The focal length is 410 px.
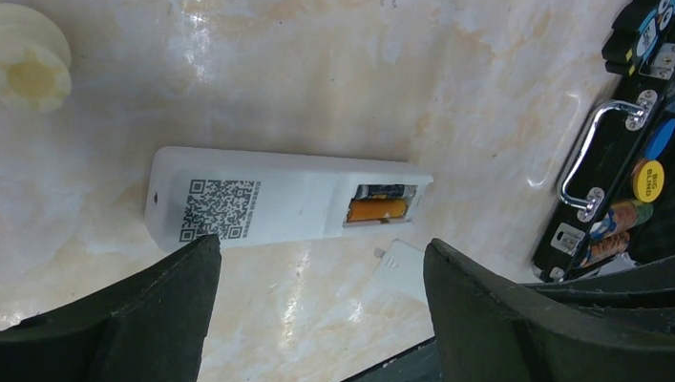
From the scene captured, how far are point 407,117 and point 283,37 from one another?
93 mm

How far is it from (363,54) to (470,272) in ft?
0.39

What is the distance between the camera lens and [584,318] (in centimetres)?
8.2

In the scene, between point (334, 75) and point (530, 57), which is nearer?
point (334, 75)

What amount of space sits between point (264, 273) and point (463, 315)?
0.13 m

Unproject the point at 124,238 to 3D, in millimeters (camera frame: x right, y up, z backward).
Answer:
(-82, -18, -155)

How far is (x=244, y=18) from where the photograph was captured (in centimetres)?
14.7

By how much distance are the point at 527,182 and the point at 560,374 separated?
1.093ft

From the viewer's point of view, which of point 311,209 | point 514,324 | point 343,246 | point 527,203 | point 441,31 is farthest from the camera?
point 527,203

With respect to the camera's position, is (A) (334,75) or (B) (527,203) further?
(B) (527,203)

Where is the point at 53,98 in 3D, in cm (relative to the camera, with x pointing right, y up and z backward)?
(-6.4, 2.1, -9.0)

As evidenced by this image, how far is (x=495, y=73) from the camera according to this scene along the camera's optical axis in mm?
263

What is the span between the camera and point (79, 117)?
0.417 ft

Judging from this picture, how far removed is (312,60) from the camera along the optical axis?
173 mm

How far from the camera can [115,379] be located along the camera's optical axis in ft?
0.24

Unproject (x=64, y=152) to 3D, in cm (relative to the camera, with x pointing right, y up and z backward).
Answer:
(-8.8, 1.3, -12.8)

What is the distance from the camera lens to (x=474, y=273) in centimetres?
10.7

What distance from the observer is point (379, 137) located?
0.22m

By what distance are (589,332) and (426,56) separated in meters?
0.17

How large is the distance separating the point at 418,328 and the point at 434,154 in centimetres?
17.8

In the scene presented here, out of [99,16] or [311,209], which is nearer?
[99,16]

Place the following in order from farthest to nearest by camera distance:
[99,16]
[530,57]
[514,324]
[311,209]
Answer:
[530,57] > [311,209] > [99,16] > [514,324]

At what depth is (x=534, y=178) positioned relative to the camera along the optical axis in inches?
14.76
